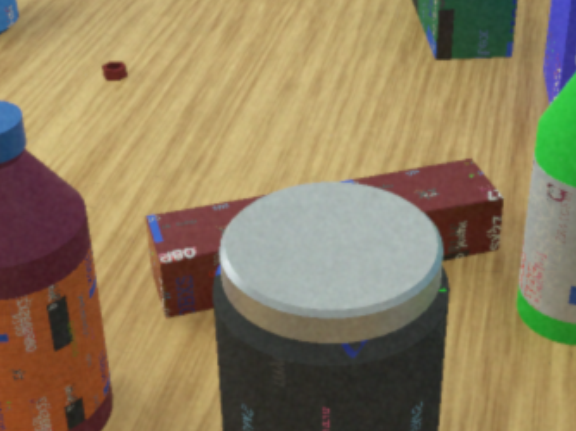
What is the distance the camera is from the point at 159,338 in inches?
22.36

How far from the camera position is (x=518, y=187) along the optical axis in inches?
26.57

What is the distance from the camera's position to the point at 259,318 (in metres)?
0.373

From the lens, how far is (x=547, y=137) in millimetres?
506

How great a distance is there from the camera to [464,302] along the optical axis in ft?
1.919

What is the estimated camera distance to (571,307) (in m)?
0.541
